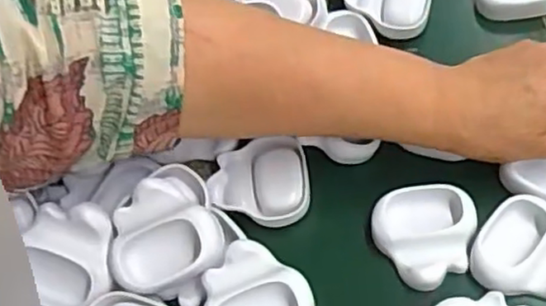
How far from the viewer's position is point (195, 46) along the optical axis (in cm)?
35.4

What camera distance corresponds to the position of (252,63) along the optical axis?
35.6 centimetres

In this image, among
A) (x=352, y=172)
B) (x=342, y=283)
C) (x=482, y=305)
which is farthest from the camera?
(x=352, y=172)

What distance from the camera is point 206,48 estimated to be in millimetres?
354

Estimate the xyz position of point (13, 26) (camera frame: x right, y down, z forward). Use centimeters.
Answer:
(-11.3, -5.5, 32.0)

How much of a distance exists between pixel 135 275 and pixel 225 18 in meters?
0.15

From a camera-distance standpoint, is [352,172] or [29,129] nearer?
[29,129]

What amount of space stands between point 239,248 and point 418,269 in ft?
0.34

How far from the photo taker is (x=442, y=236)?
0.37 meters

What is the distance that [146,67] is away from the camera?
13.56 inches

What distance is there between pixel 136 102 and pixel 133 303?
0.11m

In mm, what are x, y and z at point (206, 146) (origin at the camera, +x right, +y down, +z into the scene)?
(-42, -4, 436)

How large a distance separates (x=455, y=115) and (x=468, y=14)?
212 mm

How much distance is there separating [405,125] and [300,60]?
0.07 metres

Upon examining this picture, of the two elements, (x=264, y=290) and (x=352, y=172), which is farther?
(x=352, y=172)

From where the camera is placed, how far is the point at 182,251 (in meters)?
0.38

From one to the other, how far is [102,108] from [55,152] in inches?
1.36

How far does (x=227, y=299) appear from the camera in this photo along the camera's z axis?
369mm

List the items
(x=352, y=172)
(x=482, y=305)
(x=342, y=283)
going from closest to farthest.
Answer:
(x=482, y=305), (x=342, y=283), (x=352, y=172)

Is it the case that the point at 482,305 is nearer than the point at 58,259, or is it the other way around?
the point at 482,305

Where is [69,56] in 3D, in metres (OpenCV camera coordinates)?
(-0.094, -0.045, 0.337)

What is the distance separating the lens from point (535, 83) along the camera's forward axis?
35.4cm

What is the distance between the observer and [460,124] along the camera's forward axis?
362mm
